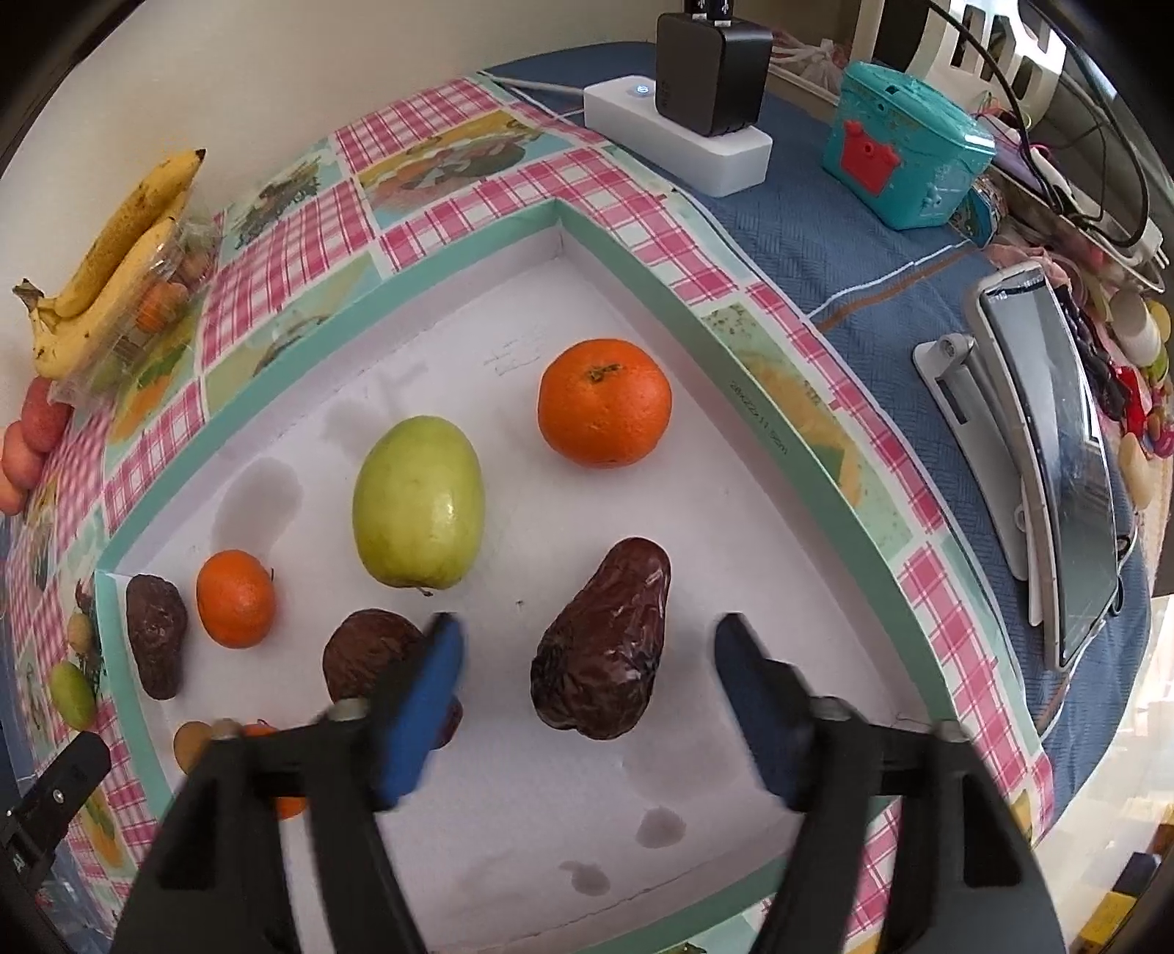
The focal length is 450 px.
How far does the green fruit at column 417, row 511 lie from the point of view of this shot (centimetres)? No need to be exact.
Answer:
It's 11 cm away.
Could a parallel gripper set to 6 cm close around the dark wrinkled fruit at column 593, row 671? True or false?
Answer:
True
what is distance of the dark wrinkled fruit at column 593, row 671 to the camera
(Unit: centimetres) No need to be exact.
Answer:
Maybe 10 cm.
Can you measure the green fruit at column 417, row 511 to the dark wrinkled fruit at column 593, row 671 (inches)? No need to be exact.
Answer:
Straight line: 2 in.
